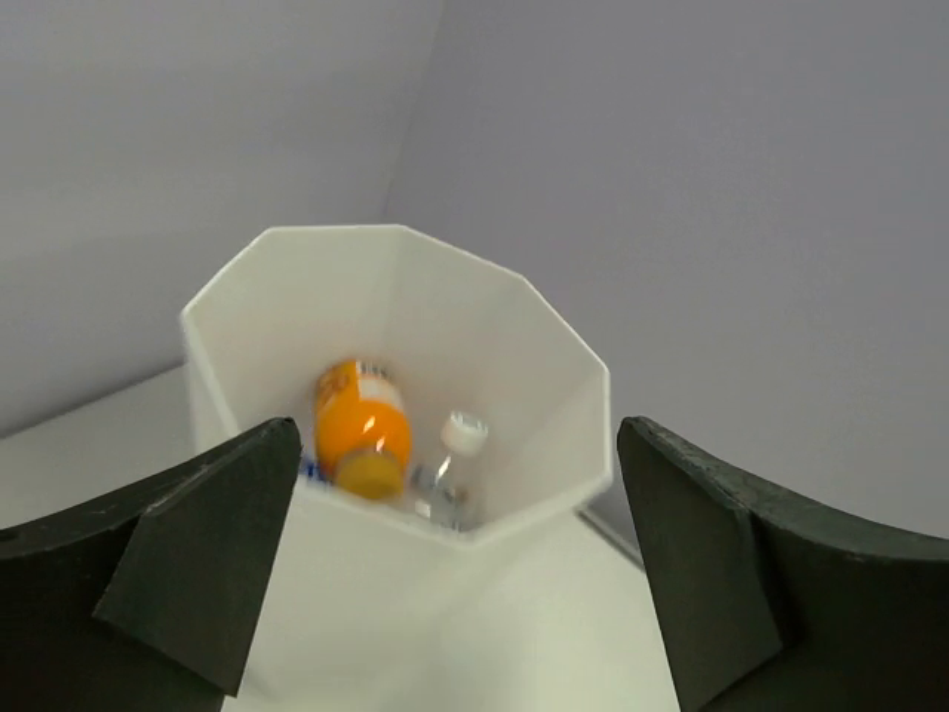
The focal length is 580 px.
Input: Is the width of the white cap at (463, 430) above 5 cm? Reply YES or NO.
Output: NO
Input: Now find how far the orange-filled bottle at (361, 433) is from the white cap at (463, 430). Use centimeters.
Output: 7.4 cm
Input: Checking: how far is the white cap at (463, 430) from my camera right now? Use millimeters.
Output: 396 mm
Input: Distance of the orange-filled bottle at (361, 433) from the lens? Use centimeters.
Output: 35.5 cm
